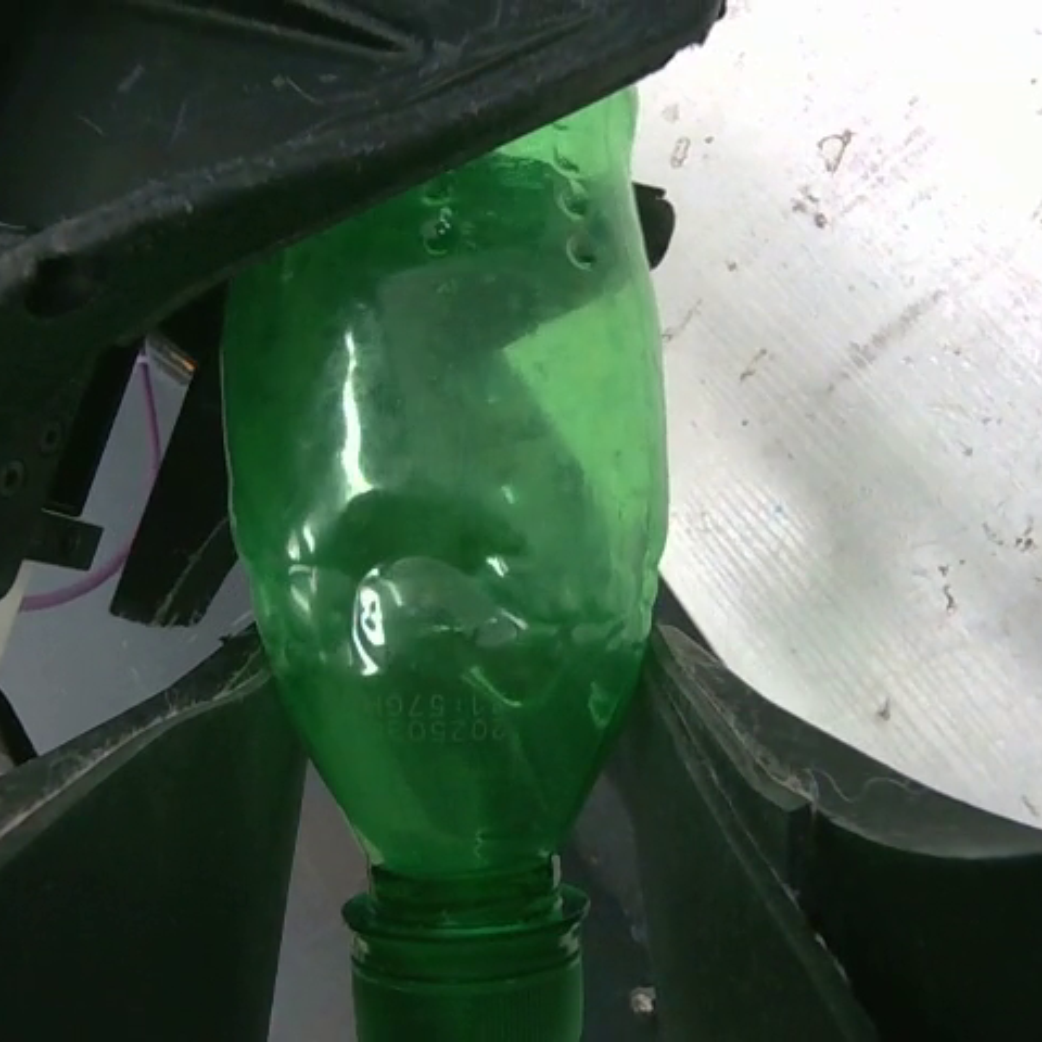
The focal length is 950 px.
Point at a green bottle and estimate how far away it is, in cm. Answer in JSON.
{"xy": [443, 396], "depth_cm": 10.9}
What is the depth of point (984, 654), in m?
0.298
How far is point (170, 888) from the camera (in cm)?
8.1
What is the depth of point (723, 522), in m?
0.351
